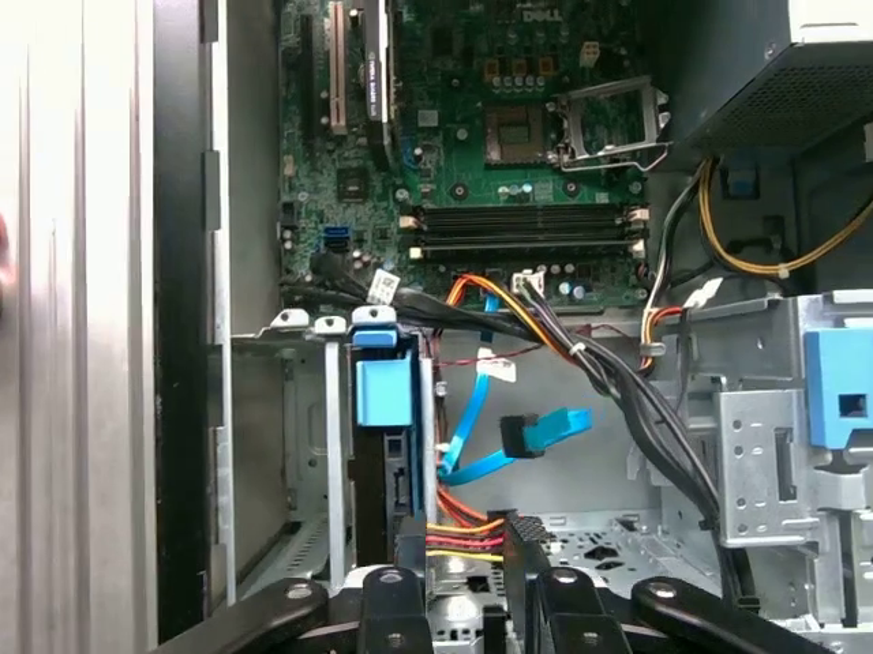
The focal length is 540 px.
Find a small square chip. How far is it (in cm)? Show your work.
Pixel: (352, 180)
Edges: (352, 168), (352, 202)
Size in the image = 202 - 168 = 34 px
True size ≈ 2.3 cm
Distance from the camera = focal length · true size / size in the image = 540 · 2.3 / 34 = 36.5 cm
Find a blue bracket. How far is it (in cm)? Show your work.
Pixel: (838, 353)
Edges: (838, 329), (838, 448)
Size in the image = 448 - 329 = 119 px
True size ≈ 4.5 cm
Distance from the camera = focal length · true size / size in the image = 540 · 4.5 / 119 = 20.4 cm
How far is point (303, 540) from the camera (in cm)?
31.2
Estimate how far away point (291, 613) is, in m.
0.098
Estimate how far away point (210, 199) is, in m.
0.209
